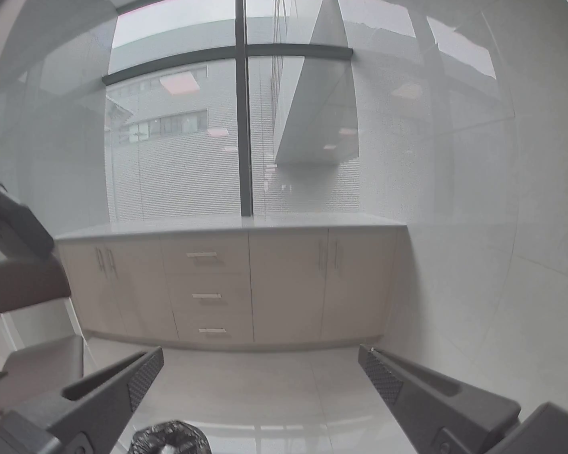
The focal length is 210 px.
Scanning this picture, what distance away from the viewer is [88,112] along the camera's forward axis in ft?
3.48

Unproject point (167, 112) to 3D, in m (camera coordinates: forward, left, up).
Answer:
(1.304, 0.846, 0.881)

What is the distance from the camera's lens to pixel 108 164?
1.32m

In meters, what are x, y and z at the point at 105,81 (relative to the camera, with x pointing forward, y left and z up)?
(1.163, 1.455, 1.298)

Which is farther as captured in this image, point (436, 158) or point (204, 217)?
point (204, 217)

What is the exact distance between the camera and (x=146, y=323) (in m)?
0.98

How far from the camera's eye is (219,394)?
796 millimetres

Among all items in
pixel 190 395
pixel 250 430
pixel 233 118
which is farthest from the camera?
pixel 233 118

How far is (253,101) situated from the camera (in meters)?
1.31

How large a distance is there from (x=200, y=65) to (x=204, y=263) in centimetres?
145.7

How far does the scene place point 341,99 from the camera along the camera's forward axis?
1.39 metres

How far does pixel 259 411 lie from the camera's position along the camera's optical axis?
72.6 centimetres

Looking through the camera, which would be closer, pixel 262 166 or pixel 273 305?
pixel 273 305

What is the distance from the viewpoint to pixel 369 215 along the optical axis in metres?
1.34

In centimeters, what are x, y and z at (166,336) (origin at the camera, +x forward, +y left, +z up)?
(100.8, 69.6, -65.0)

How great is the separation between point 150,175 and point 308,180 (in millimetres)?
1182

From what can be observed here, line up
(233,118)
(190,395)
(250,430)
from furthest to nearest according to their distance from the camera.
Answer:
(233,118) → (190,395) → (250,430)

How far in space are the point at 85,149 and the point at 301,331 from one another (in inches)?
77.44

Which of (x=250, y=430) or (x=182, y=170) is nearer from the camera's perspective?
(x=250, y=430)

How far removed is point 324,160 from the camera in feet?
4.70

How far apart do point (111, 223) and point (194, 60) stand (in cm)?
142.6

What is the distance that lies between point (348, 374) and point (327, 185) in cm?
120.2

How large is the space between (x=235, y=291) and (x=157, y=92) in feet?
5.19
